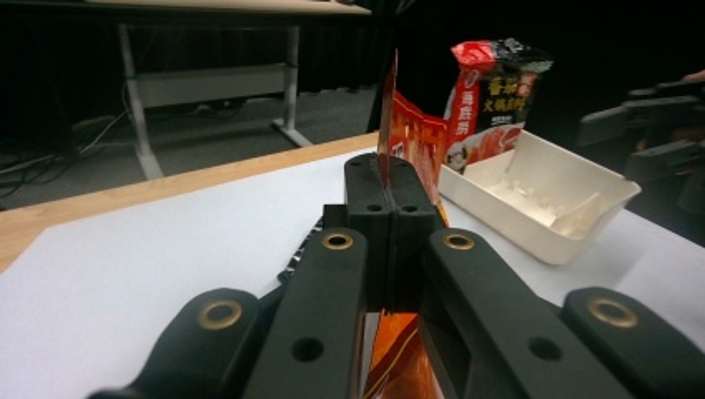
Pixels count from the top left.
Q: Tell me which of the white plastic tray seen at (539, 195) and pixel (320, 50) is more distant from the lens.
A: pixel (320, 50)
Q: Find the distance between pixel (22, 188) and the camera. Say it as you would aloud.
A: five feet
Q: How far away does pixel (137, 87) sit from the point where this was shot? Say it as you would aloud.
A: five feet
Q: What is the depth value of pixel (316, 77)? Say it as you would aloud.
A: eight feet
Q: I need to know: is pixel (248, 203) nearer the camera than pixel (32, 145) is? Reply YES or NO.
A: YES
Q: What's the depth to pixel (25, 108)? Say it as you would aloud.
A: four feet
